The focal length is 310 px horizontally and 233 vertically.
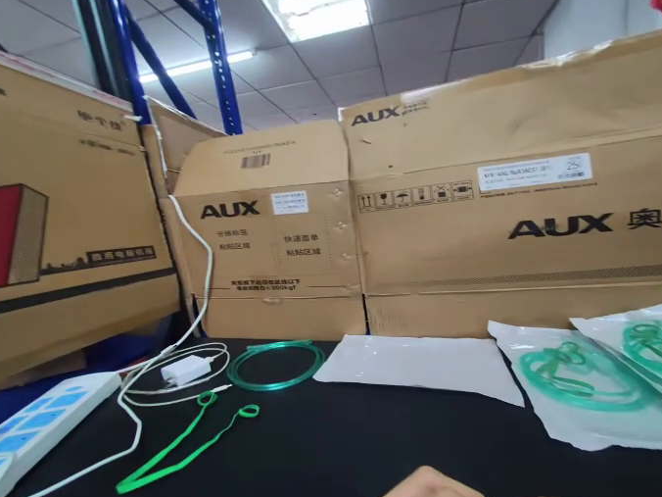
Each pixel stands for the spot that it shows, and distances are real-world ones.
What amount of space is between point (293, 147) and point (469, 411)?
590 mm

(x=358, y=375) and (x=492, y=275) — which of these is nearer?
(x=358, y=375)

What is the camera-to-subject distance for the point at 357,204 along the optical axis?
525 mm

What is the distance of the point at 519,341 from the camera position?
45.7cm

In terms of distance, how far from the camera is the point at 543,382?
36.3cm

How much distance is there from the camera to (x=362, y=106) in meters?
0.536

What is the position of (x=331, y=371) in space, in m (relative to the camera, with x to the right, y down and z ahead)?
(0.001, 0.228, 0.428)

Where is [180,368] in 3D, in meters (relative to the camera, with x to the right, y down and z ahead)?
(-0.230, 0.244, 0.473)

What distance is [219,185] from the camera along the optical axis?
0.590 metres

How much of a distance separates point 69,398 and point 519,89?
0.850 m

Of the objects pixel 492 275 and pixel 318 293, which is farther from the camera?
pixel 318 293

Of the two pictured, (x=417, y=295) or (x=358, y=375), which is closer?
(x=358, y=375)

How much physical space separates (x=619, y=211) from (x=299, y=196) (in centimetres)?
47.5

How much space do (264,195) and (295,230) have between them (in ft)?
0.326

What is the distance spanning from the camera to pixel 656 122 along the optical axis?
408 millimetres

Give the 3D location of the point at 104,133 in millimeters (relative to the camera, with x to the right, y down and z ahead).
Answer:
(-377, -253, 532)

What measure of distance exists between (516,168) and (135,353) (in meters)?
0.789

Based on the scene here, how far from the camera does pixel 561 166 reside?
43.3 centimetres

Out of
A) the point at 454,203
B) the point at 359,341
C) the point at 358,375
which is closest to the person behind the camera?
the point at 358,375

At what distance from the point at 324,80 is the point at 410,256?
8.815ft

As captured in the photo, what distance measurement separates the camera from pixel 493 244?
1.531ft

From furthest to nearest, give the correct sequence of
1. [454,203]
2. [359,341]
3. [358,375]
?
[359,341] → [454,203] → [358,375]

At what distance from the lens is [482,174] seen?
1.520ft
